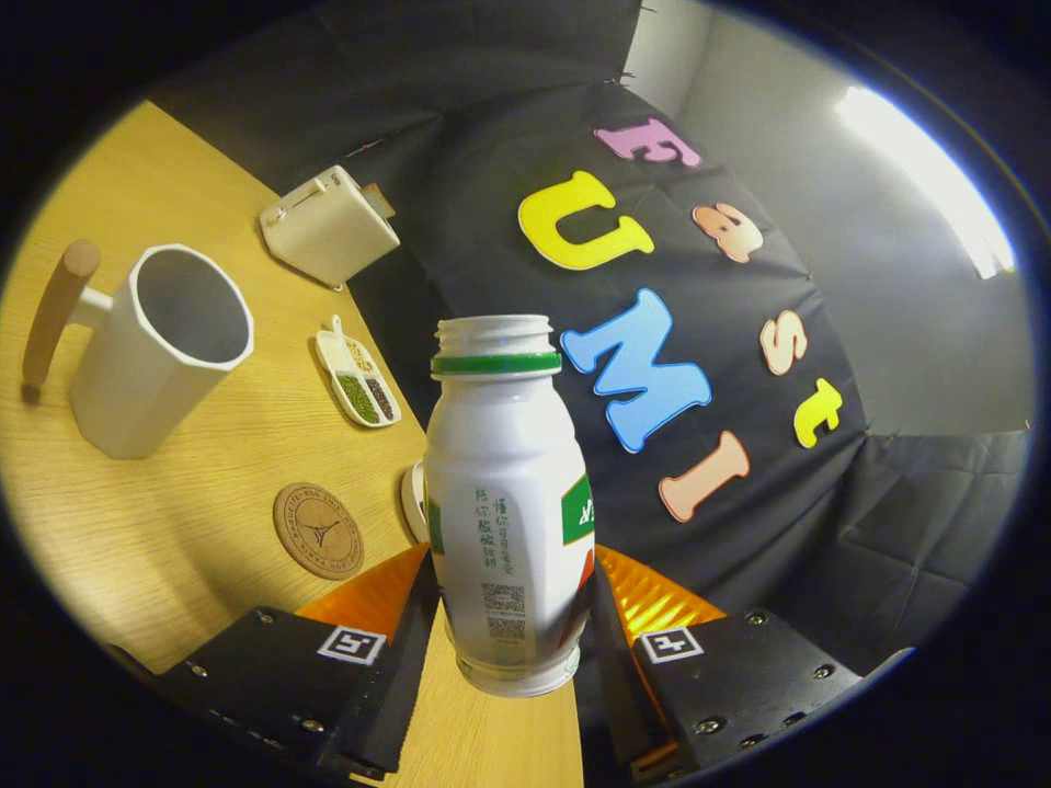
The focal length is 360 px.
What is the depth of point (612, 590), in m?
0.096
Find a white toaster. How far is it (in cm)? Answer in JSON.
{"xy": [329, 226], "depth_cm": 43.1}
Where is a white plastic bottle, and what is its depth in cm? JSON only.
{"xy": [509, 513], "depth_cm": 8.7}
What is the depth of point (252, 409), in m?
0.281
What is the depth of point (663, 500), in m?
0.788
